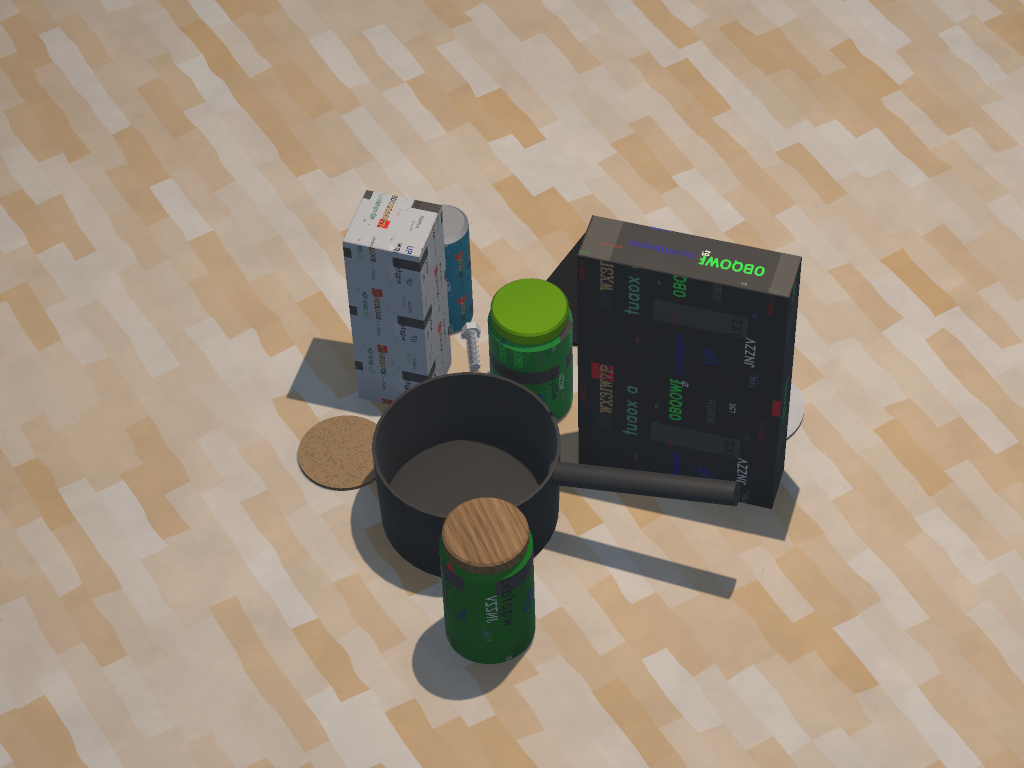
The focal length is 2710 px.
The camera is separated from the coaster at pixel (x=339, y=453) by 2.5 metres.
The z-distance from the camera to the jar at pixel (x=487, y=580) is 2.3 metres.
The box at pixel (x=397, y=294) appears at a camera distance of 2.5 metres.
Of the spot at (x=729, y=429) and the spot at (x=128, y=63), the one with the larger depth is the spot at (x=128, y=63).
